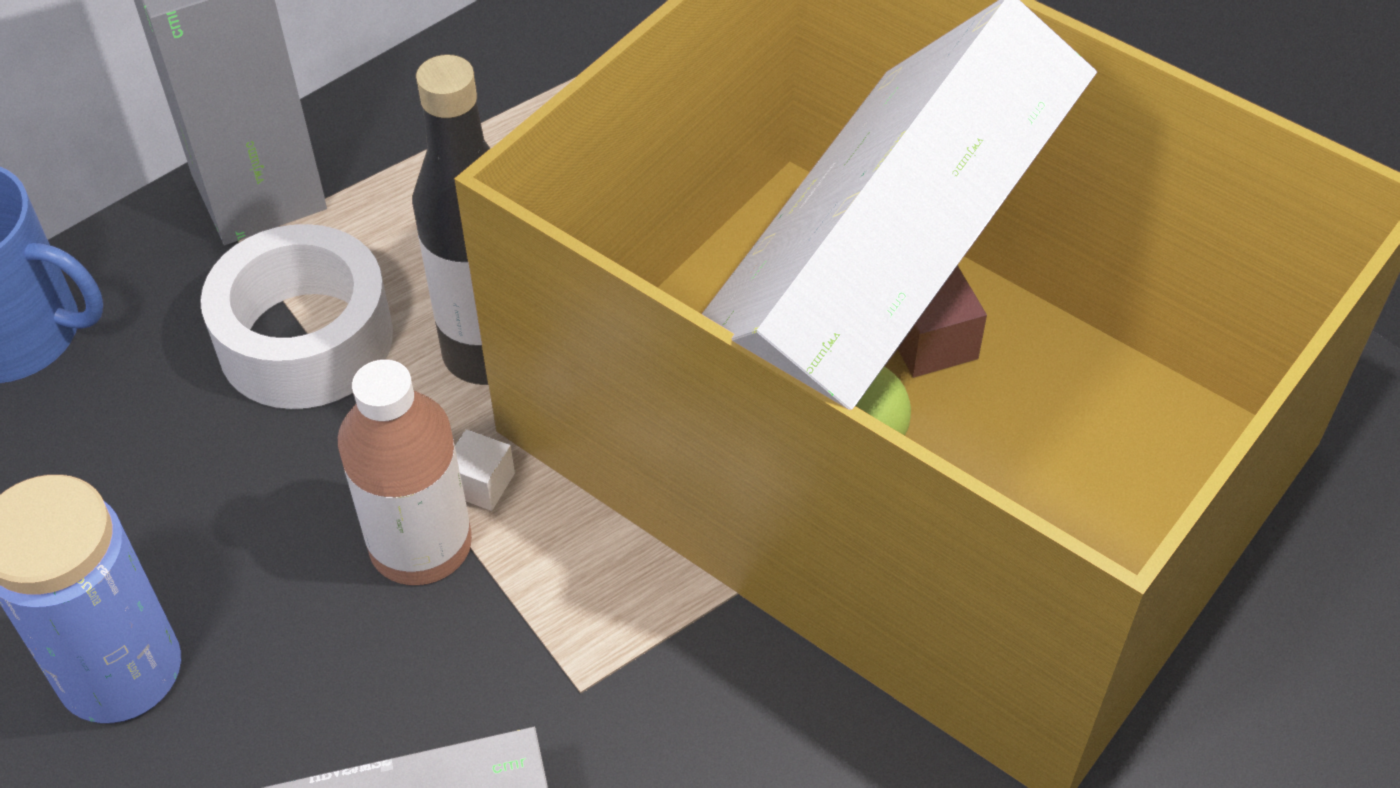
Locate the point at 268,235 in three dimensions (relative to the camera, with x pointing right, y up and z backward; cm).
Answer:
(-27.2, 10.0, -111.3)

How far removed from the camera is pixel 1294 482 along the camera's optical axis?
1056 millimetres

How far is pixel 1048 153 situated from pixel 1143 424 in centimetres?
17.6

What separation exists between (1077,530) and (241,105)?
1.871ft

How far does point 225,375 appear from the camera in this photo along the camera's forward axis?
1.105 metres

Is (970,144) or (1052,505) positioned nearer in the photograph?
(970,144)

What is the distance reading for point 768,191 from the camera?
3.923ft

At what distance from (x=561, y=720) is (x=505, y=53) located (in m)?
0.541

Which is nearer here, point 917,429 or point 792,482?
point 792,482

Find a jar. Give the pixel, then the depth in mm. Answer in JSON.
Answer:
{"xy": [83, 600], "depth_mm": 866}

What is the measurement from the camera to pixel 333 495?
3.456 feet

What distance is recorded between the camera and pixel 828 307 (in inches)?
32.00

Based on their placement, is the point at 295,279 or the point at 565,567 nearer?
the point at 565,567

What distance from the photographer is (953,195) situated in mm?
835

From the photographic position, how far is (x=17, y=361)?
3.597ft

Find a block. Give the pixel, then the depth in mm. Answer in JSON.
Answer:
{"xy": [483, 468], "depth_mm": 1026}

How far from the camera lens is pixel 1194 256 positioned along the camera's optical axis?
1.025 metres

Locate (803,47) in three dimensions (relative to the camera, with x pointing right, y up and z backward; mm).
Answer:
(66, 221, -1126)

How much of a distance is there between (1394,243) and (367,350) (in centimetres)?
58.9
